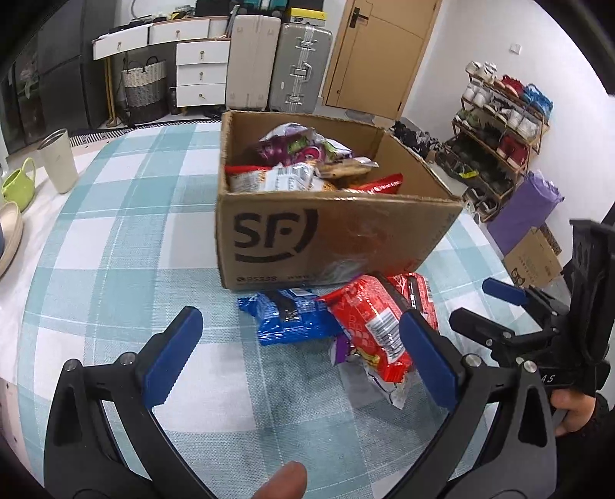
Which object has the greater depth, point column 137, row 133 or point column 331, row 438?
point column 137, row 133
If I drew a straight line from point column 122, row 117 to point column 173, row 89, how long would it be? Use cm. Number only.
63.2
Which is the more distant of point column 250, row 258 and point column 173, row 89?
point column 173, row 89
Which one is deeper in the image, point column 122, row 117 or point column 364, row 73?
point column 364, row 73
How far away from the viewer does point column 98, row 226 sit? Use cm. Number only.
25.0
Estimate, in the real 3D scene, the distance from point column 250, row 258 to point column 98, row 226. Use cm. Number only.
26.5
How far does point column 331, row 438 sit from point column 137, row 133? Use cm. Number only.
66.3
